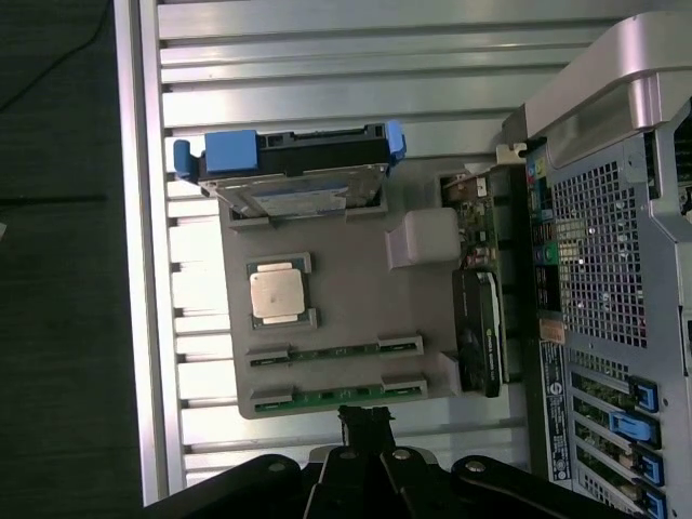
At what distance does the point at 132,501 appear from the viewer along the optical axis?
1196 mm

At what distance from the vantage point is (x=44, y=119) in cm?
124.3

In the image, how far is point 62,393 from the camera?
1.204m

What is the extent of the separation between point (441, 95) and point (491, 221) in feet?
0.487

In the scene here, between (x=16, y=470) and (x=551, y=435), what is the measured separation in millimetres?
1464

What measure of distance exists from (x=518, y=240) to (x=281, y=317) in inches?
8.43

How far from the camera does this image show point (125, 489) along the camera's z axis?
1.196 metres

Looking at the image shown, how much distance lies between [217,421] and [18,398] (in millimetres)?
1201

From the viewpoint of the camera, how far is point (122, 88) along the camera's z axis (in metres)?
0.374

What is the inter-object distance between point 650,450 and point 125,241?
128.1 cm

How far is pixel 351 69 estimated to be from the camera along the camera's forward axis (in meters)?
0.381

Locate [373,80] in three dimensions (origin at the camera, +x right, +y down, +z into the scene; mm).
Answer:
(26, -165, 381)

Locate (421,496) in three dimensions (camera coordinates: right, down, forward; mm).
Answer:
(15, 47, 85)

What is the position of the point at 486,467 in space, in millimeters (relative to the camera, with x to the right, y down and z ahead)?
(34, 48, 101)

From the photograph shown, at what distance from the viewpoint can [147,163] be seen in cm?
38.0

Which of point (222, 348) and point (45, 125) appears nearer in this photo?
point (222, 348)

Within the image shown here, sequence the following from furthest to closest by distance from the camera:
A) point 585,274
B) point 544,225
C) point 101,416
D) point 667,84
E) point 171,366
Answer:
point 101,416, point 171,366, point 544,225, point 585,274, point 667,84

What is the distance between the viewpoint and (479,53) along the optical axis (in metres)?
0.384

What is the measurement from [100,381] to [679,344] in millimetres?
1350

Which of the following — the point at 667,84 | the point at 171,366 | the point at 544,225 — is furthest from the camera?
the point at 171,366

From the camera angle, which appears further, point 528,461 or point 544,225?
point 528,461

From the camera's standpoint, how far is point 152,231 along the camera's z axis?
0.377 meters

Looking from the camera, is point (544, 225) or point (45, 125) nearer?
point (544, 225)
